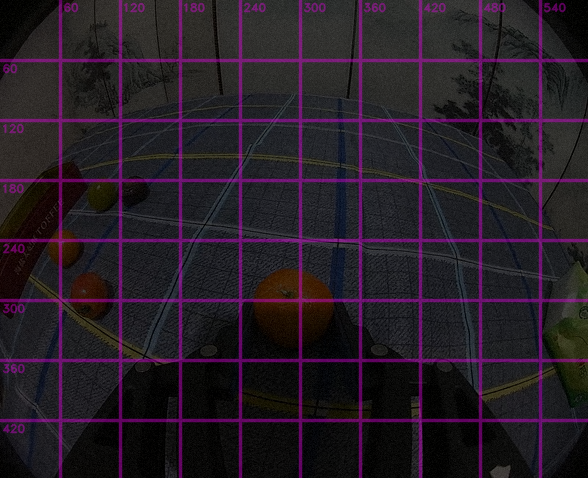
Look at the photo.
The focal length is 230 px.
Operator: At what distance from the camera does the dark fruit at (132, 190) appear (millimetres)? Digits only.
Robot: 178
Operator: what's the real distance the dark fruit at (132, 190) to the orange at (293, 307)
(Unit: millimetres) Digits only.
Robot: 197
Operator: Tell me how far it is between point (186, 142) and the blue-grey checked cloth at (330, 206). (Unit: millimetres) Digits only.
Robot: 233
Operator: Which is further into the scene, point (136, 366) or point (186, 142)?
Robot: point (186, 142)
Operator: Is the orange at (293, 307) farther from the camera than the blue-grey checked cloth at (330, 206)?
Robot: no
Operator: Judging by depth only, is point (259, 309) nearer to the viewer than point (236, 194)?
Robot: yes
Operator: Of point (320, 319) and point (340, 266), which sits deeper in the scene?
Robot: point (340, 266)
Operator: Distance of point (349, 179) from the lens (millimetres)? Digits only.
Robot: 211
